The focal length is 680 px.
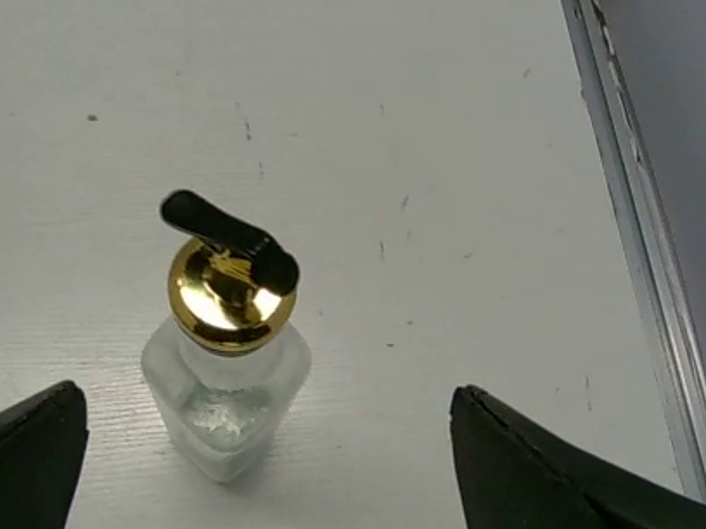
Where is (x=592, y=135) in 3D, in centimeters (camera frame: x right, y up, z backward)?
(18.8, 10.1, -56.3)

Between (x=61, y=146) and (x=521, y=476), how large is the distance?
44.8 centimetres

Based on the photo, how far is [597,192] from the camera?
54.4 centimetres

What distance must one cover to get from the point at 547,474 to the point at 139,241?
0.40 m

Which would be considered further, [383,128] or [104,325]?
[383,128]

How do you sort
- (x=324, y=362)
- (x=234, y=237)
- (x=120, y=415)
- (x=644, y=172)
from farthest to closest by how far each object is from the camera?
(x=644, y=172), (x=324, y=362), (x=120, y=415), (x=234, y=237)

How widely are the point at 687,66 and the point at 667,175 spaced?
8.5 cm

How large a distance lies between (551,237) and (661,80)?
19.0 cm

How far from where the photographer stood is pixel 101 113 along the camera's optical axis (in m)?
0.49

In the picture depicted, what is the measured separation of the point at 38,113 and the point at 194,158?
4.54 inches

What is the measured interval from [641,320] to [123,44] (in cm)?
44.3

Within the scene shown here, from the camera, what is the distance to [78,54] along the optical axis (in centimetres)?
50.0

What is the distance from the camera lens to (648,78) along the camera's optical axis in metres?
0.61

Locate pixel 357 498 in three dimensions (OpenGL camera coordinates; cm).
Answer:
(0.3, -14.8, -41.9)

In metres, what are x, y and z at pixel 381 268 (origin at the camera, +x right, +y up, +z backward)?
(0.019, -0.004, -0.483)

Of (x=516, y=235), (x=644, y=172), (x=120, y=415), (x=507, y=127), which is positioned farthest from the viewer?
(x=644, y=172)

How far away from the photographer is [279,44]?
53.8 cm

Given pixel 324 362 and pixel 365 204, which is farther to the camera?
pixel 365 204

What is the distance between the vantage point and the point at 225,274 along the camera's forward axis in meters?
0.18

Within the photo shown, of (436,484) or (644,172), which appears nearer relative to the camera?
(436,484)

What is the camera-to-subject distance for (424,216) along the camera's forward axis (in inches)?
19.93

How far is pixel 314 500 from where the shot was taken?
16.25 inches

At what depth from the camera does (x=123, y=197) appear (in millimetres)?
465
